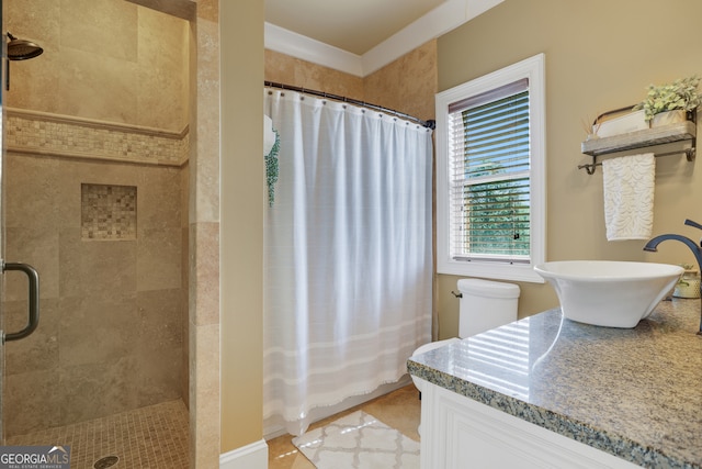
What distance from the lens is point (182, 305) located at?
2.39 meters

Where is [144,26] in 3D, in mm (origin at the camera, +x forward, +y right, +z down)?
(2283, -1395, -1398)

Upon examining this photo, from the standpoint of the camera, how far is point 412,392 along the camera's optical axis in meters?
2.49

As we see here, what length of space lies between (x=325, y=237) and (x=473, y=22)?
1838 mm

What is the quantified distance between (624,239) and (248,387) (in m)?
1.93

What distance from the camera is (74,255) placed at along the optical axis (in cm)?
206

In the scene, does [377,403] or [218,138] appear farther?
[377,403]

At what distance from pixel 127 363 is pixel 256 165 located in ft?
5.44

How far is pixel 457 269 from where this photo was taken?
249 centimetres

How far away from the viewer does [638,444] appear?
45 cm

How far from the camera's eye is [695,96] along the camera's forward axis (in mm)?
1455

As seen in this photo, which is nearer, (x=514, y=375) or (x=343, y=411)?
(x=514, y=375)

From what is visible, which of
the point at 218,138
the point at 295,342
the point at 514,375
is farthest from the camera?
the point at 295,342

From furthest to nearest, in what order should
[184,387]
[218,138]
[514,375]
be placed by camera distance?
1. [184,387]
2. [218,138]
3. [514,375]

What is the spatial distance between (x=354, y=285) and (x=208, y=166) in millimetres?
1179

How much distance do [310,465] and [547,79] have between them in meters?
2.51

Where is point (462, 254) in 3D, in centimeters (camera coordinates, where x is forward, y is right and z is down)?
(253, 83, 15)

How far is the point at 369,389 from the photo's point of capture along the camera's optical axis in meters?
2.27

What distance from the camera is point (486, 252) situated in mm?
2383

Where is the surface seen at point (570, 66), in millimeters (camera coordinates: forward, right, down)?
(1914, 1244, -949)

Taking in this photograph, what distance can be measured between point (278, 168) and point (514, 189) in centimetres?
152

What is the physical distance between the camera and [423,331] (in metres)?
2.60

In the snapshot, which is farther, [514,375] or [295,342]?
[295,342]
